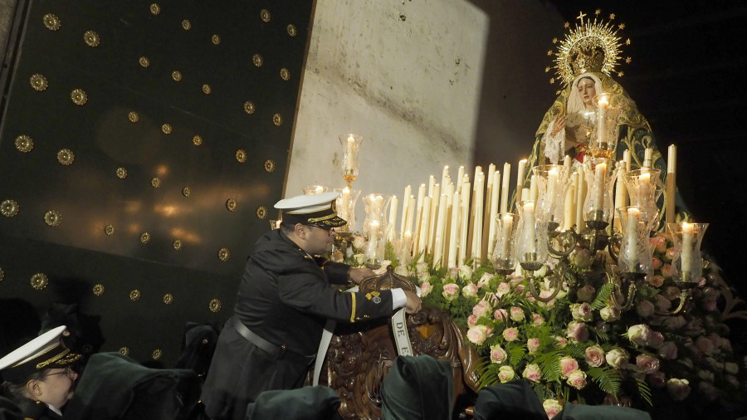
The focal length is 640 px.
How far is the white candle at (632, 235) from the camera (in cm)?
257.4
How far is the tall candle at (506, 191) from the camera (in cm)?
395.7
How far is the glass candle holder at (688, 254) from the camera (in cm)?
268.9
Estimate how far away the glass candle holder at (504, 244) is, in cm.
277.5
